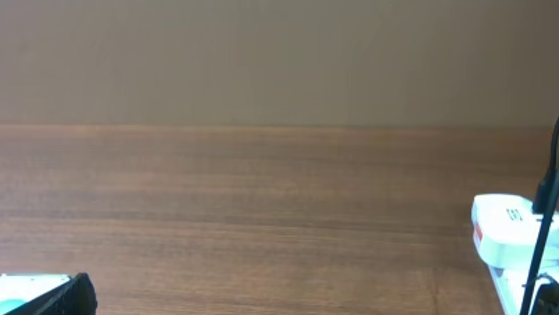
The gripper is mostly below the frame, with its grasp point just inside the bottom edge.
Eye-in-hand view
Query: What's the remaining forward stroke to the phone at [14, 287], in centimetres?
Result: About 19.7 cm.
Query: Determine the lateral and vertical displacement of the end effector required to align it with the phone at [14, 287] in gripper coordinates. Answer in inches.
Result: Move the gripper 9.3 in left and 7.1 in down.
